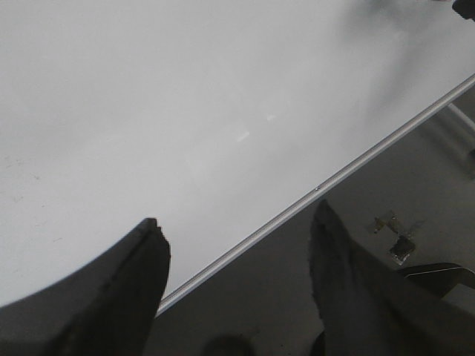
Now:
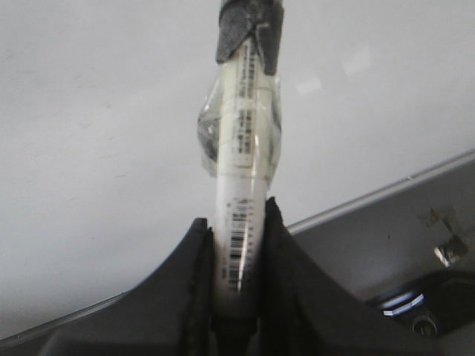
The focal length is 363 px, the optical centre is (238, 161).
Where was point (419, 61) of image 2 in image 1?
[286, 95]
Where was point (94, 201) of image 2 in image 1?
[40, 266]
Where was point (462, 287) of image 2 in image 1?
[417, 281]
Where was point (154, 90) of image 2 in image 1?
[74, 157]
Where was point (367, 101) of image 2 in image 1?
[257, 132]
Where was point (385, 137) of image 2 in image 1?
[283, 157]
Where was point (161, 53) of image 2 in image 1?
[74, 127]
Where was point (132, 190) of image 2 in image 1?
[73, 249]
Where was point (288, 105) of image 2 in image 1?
[193, 147]
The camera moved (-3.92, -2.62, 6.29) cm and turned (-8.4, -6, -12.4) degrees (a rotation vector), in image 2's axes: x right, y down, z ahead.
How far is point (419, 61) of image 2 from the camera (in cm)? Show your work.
Match in image 1: (286, 95)
Lens distortion: small
Without the rotation = (286, 95) rotated by (8.4, 6, 12.4) degrees = (348, 53)
Parallax in x = 348 - 419 = -71 px
Pixels from centre = 348 - 238 = 110 px
Depth = (focal length * move right - pixels from centre * move ahead) / parallax = (363 * (-3.92) - 110 * 6.29) / (-71) = (-1422.96 - 691.9) / (-71) = -2114.86 / (-71) = 29.8 cm
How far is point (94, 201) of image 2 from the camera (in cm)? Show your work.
Match in image 1: (40, 266)
Lens distortion: small
Without the rotation = (40, 266) rotated by (8.4, 6, 12.4) degrees = (79, 170)
Parallax in y = 170 - 201 = -31 px
Pixels from centre = 170 - 161 = 9 px
Depth = (focal length * move down - pixels from centre * move ahead) / parallax = (363 * (-2.62) - 9 * 6.29) / (-31) = (-951.06 - 56.61) / (-31) = -1007.67 / (-31) = 32.5 cm
